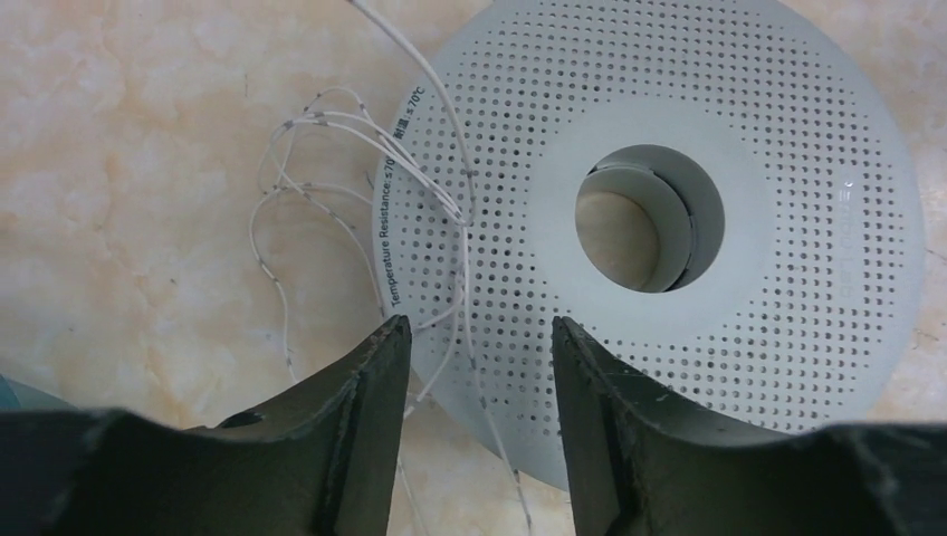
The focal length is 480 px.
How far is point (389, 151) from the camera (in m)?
0.171
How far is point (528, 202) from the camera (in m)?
0.172
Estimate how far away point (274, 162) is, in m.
0.241
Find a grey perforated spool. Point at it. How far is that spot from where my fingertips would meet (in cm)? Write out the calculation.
Where the fingertips would meet: pixel (481, 330), depth ≈ 14.9 cm
Grey perforated spool: pixel (782, 223), depth ≈ 17.2 cm
Ahead = object depth - fingertip depth = 17.2 - 14.9 = 2.3 cm
Right of the fingertips ≈ 10.8 cm
Down from the fingertips ≈ -3.5 cm
Total distance = √(ahead² + right² + down²) = √(2.3² + 10.8² + (-3.5)²) = 11.6 cm
